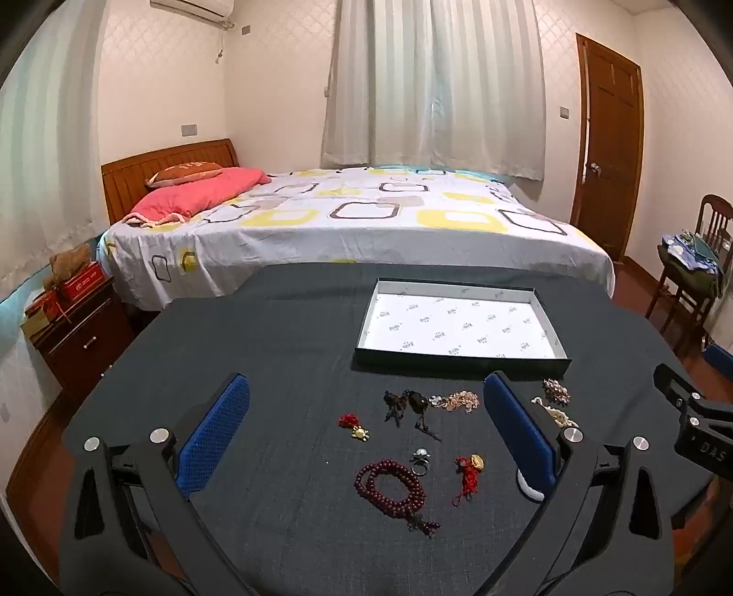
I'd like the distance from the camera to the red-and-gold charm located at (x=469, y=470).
That's 0.240 meters.
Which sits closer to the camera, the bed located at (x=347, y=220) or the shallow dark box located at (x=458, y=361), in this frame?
Should be the shallow dark box.
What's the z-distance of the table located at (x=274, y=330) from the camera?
About 0.469 meters from the camera.
